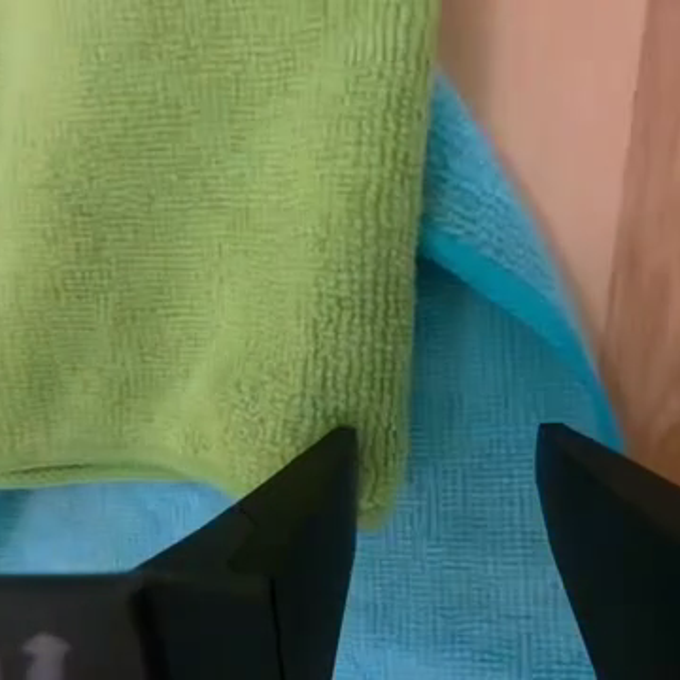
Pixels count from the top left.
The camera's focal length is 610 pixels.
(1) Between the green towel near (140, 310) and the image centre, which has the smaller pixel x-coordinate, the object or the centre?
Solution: The object
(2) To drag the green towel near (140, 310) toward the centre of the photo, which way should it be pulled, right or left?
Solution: Right
